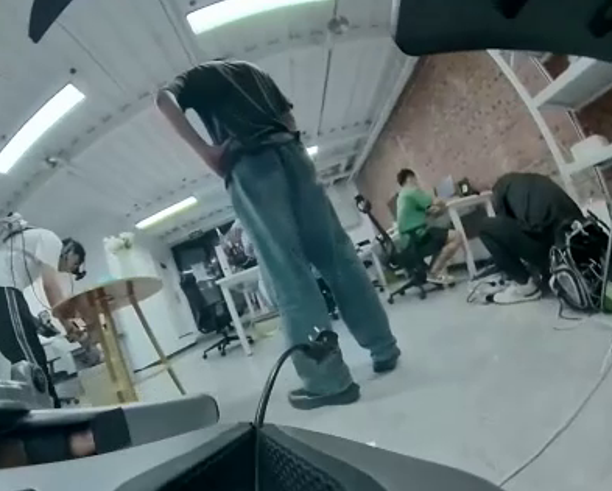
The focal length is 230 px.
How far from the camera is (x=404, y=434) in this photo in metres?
0.474

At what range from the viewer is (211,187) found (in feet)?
13.596

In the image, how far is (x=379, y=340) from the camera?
0.898m

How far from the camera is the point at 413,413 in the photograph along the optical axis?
548mm

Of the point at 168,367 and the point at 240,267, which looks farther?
the point at 240,267

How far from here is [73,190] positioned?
2.378 meters

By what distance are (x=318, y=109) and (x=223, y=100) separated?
3245 millimetres

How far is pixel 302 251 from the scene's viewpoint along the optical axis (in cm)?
89.7

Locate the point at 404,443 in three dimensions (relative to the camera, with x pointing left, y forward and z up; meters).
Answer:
(-0.266, 0.439, -0.458)

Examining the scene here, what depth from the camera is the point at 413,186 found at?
2580 millimetres

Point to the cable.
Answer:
(257, 437)

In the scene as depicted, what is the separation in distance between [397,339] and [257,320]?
2.093m

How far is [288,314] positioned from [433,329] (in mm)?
893

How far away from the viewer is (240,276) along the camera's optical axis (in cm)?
204.3

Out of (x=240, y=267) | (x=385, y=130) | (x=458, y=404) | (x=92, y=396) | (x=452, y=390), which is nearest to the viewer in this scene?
(x=458, y=404)

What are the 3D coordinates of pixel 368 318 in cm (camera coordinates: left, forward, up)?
(-25.4, 90.6, -27.9)

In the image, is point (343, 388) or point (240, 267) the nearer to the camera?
point (343, 388)

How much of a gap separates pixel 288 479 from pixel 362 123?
17.027ft
